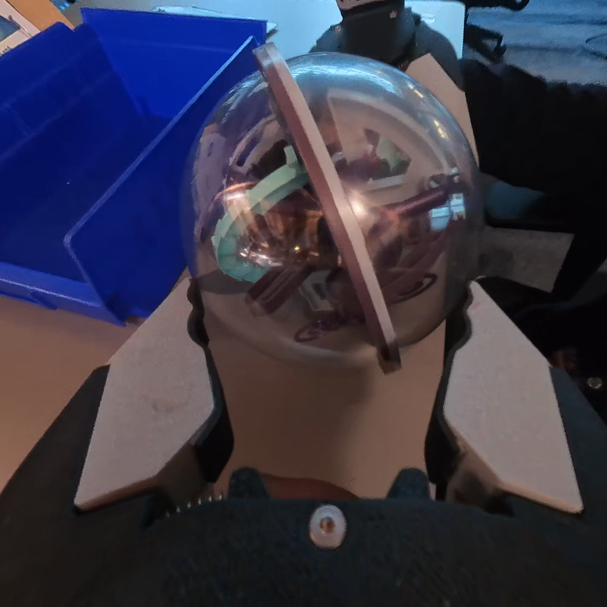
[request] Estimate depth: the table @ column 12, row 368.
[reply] 10.4 inches
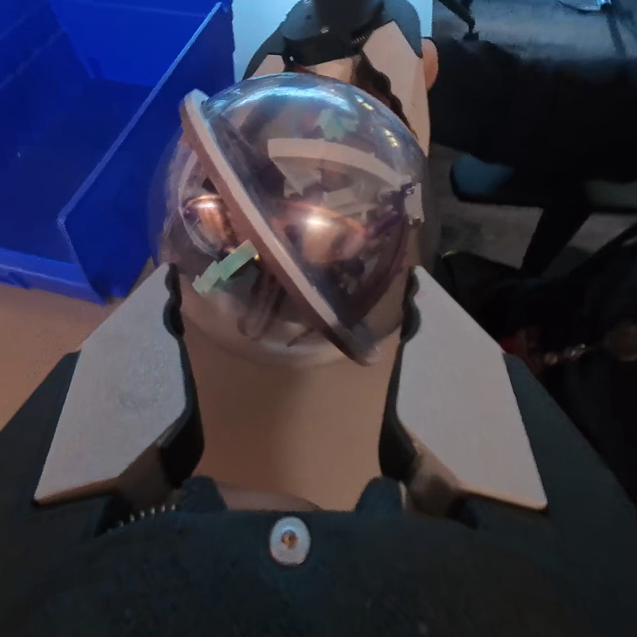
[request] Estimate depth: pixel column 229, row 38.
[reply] 12.3 inches
